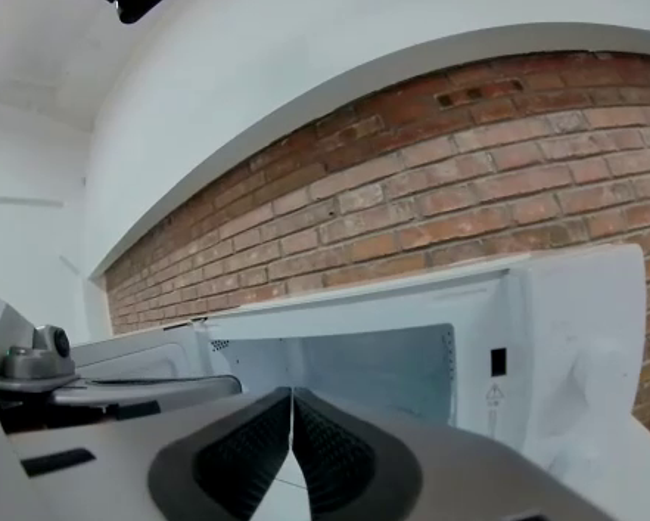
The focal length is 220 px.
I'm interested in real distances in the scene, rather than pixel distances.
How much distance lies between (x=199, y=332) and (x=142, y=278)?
1.145m

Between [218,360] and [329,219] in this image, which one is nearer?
[218,360]

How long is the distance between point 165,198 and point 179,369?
2.400 ft

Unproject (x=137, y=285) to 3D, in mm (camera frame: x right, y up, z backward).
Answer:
(-1100, -135, -1041)

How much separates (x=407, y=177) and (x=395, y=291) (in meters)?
0.409

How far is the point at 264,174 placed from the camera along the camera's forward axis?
0.655m

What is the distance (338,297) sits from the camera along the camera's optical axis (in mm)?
191

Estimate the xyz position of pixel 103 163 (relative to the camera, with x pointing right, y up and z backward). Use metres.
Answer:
(-1.519, 0.738, -1.065)

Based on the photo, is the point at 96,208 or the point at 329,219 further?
the point at 96,208

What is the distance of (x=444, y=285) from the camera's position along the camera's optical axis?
0.520 feet

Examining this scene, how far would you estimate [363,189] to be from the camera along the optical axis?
535 mm

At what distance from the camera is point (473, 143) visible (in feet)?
1.430

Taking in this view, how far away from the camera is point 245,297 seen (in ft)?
2.237

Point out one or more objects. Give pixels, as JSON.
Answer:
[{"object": "control panel", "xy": [575, 346]}]

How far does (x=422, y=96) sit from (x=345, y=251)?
16.97 inches

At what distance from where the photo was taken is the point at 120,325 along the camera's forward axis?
121.7 cm

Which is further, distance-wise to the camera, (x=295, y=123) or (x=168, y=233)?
(x=168, y=233)

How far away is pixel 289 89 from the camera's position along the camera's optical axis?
465mm
